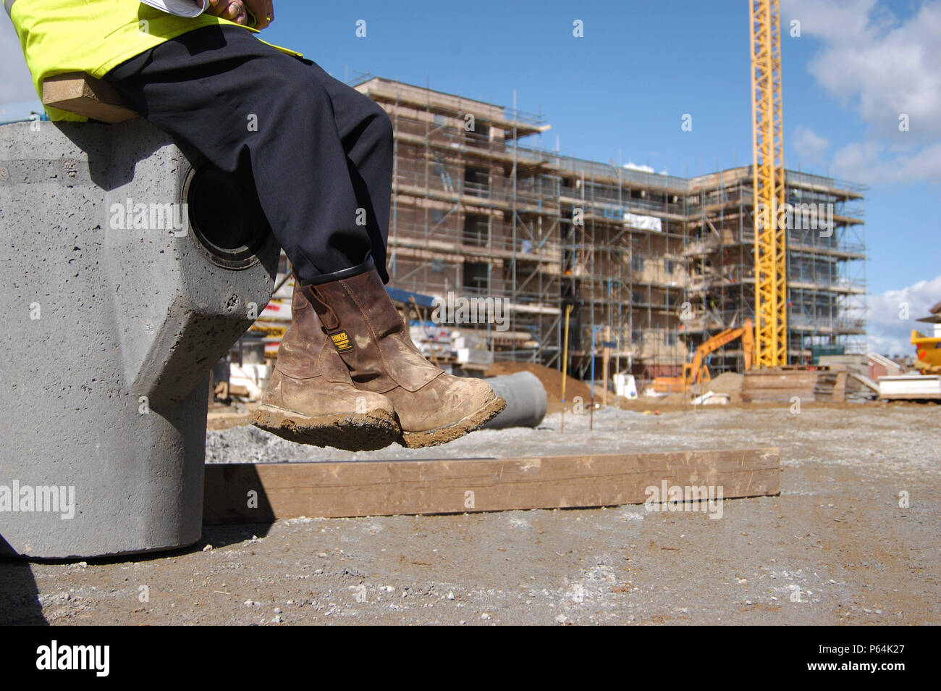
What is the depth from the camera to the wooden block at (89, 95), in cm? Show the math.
Edge pixels: (42, 88), (137, 114)
True size across the line of sight ≈ 24.9 cm
Apparent size = √((137 − 42)² + (114 − 88)²) = 98 px
Focal length ≈ 750 px
Depth = focal length × true size ÷ apparent size = 750 × 24.9 ÷ 98 = 190.6 cm
